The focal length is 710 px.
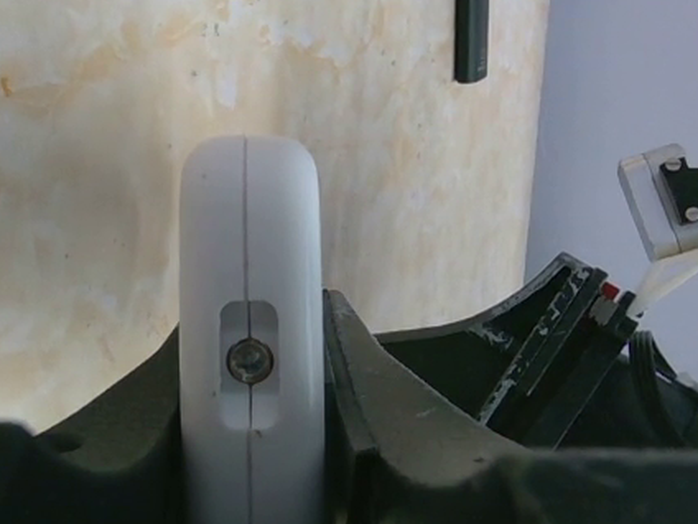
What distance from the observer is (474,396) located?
0.895ft

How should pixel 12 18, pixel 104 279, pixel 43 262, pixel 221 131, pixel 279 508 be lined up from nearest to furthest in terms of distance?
pixel 279 508, pixel 12 18, pixel 43 262, pixel 104 279, pixel 221 131

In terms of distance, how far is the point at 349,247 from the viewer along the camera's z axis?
35.9 centimetres

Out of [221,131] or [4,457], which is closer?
[4,457]

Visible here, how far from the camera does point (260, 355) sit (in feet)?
0.287

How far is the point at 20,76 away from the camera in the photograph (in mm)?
164

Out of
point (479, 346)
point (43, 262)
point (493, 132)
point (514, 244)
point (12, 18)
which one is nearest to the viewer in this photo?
point (12, 18)

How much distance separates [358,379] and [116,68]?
0.131 metres

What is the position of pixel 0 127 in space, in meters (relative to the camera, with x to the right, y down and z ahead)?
(-0.084, -0.032, 0.161)

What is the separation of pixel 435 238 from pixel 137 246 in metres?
0.300

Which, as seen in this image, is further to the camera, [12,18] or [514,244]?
[514,244]

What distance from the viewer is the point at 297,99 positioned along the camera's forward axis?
0.289 metres

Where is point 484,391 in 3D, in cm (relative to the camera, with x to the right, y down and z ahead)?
(4.9, 4.7, 27.2)

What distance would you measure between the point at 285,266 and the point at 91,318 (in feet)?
0.430

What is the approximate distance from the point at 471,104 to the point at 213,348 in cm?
46.2

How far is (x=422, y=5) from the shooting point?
1.321ft

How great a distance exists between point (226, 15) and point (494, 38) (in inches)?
14.15

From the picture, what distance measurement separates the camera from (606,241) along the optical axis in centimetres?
80.0

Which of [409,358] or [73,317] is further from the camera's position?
[409,358]

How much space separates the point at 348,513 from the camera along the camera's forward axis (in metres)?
0.086

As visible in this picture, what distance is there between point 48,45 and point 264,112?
0.107 m

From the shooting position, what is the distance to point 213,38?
23.1 centimetres

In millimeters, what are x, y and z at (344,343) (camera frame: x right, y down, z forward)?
(-1, 14, 123)
